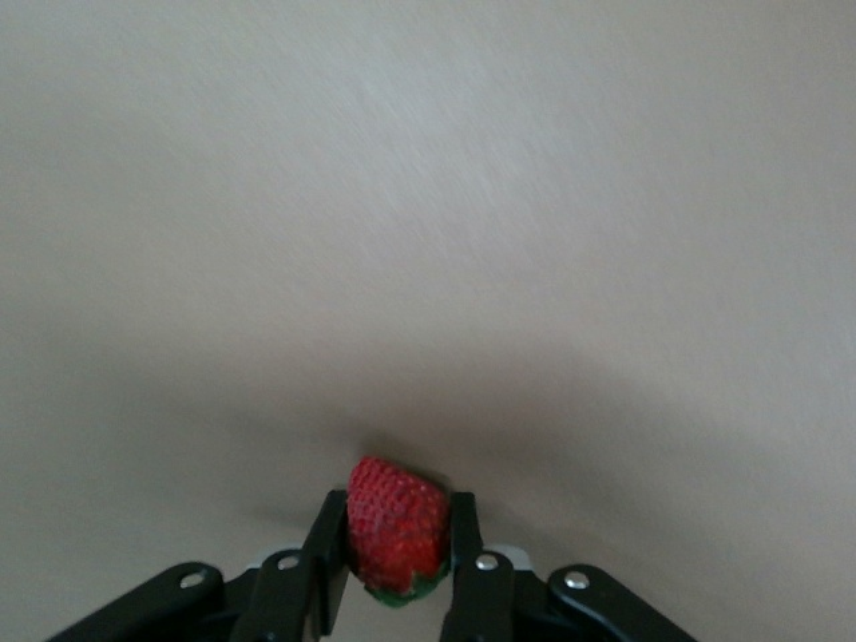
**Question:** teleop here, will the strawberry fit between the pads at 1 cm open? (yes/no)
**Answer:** No.

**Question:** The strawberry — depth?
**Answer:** 13.4 cm.

